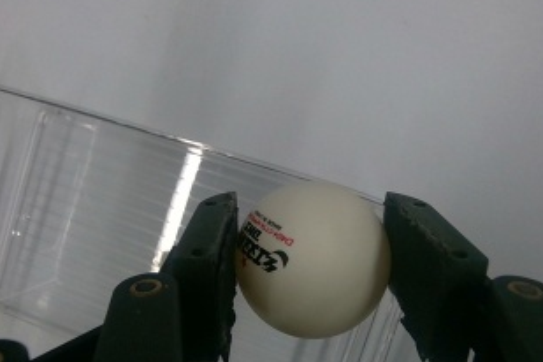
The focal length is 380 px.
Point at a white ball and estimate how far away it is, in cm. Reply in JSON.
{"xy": [311, 253], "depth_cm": 7.5}
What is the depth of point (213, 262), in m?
0.066
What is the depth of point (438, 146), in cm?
23.5
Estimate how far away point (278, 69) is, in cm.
24.7
